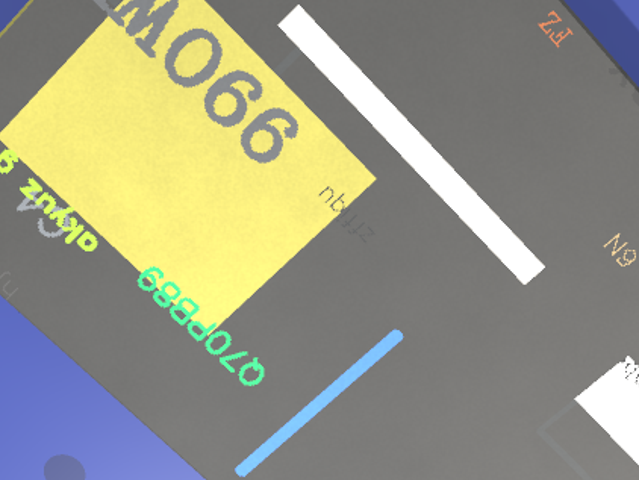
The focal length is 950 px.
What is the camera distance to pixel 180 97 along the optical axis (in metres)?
0.202

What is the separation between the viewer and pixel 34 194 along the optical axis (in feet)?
0.690

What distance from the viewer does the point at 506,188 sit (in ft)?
0.658

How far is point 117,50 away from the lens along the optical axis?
200 millimetres

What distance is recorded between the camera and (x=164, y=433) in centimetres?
22.4

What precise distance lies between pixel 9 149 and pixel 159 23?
1.68 inches

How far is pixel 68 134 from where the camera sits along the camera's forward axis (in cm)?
20.6

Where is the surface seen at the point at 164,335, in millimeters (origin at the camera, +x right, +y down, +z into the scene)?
(-35, 22, 217)

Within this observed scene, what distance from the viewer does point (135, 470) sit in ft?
0.879

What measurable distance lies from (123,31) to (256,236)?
0.050 meters

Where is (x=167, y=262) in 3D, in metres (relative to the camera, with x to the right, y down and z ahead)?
(-0.033, 0.005, 0.212)

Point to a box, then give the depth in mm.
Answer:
(385, 255), 207 mm

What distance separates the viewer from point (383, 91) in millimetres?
197
